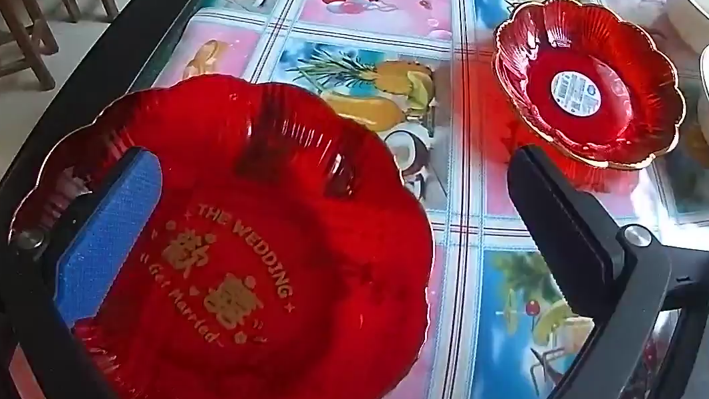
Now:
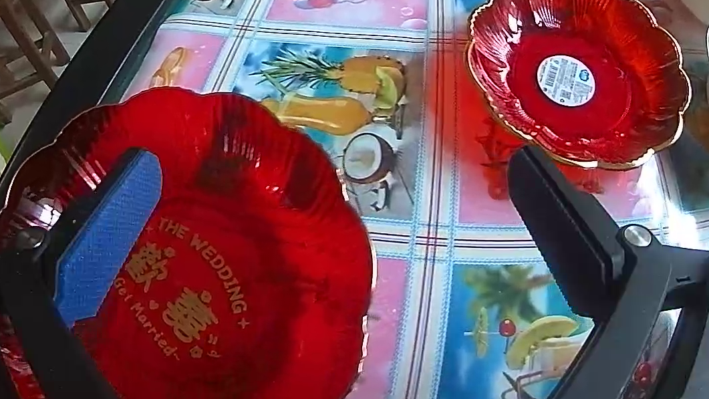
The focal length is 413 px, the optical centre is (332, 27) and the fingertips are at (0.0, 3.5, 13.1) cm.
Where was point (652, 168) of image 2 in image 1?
[650, 173]
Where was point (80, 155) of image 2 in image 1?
[120, 138]
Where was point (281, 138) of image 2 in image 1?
[332, 128]
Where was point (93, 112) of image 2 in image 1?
[141, 94]
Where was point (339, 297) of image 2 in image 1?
[386, 283]
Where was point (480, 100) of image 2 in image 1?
[505, 106]
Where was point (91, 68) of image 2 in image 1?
[121, 53]
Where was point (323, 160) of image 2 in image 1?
[376, 150]
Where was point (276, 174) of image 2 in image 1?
[323, 163]
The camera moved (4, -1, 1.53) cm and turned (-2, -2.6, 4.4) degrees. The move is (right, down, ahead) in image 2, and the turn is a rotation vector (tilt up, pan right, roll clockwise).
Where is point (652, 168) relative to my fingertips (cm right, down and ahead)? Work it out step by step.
Same point in image 1: (650, 173)
Lens distortion: too large to triangulate
Depth ≈ 18.7 cm
Right of the camera ≈ 19.8 cm
Down from the camera ≈ 8.7 cm
Offset = (right, down, depth) − fingertips = (19.8, 8.7, 18.7) − (0.0, 3.5, 13.1) = (19.8, 5.2, 5.6) cm
Between the fingers? no
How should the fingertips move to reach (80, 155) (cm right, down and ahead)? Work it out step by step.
Same point in image 1: (120, 138)
Lens distortion: too large to triangulate
Depth ≈ 19.7 cm
Right of the camera ≈ -14.5 cm
Down from the camera ≈ 7.4 cm
Offset = (right, down, depth) − fingertips = (-14.5, 7.4, 19.7) − (0.0, 3.5, 13.1) = (-14.5, 3.9, 6.6) cm
Between the fingers? no
